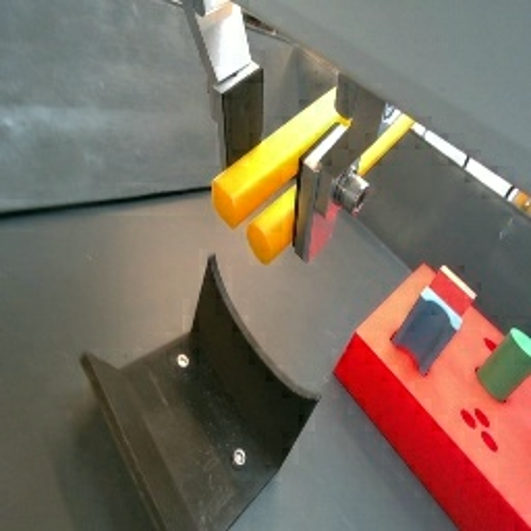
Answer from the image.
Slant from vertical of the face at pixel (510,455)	89 degrees
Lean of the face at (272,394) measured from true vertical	0 degrees
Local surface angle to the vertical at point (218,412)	89 degrees
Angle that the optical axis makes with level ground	33 degrees
